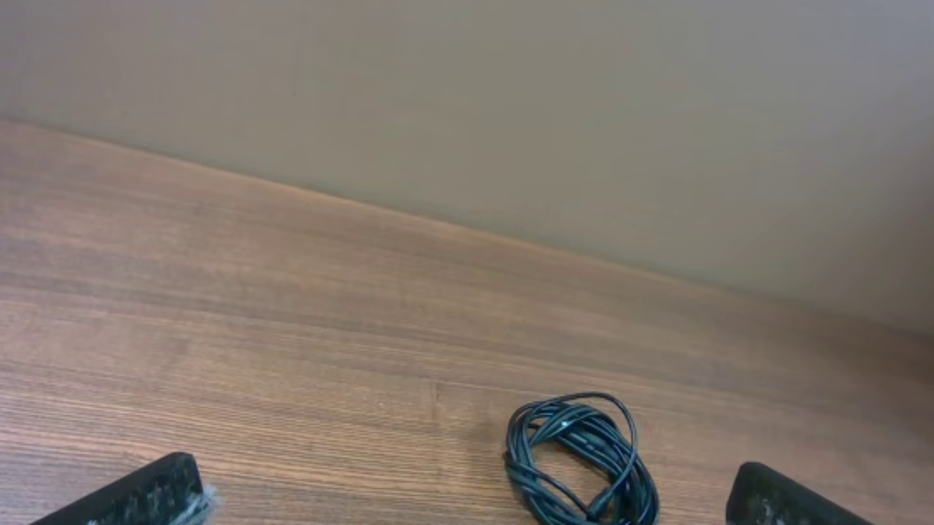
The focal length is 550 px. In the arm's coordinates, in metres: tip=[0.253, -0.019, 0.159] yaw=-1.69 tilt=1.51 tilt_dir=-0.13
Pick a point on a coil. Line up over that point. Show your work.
Coil: pixel (582, 469)
Where the gripper would land: below the image
Offset right in the image ≈ 0.126 m
Offset up in the image ≈ 0.189 m
Image right, in the arm's axes = (cos(yaw), sin(yaw)) = (cos(-1.69), sin(-1.69)) = (-0.119, -0.993)
Image up, in the arm's axes = (-sin(yaw), cos(yaw)) = (0.993, -0.119)
Move = offset right * image right + offset up * image up = 0.126 * (-0.119, -0.993) + 0.189 * (0.993, -0.119) = (0.173, -0.148) m
New position = tip + move = (0.253, -0.019) + (0.173, -0.148) = (0.426, -0.167) m
Distance to move = sqrt(0.173^2 + (-0.148)^2) = 0.228 m
Lined up already (within 0.02 m)? 0.228 >= 0.02, so no
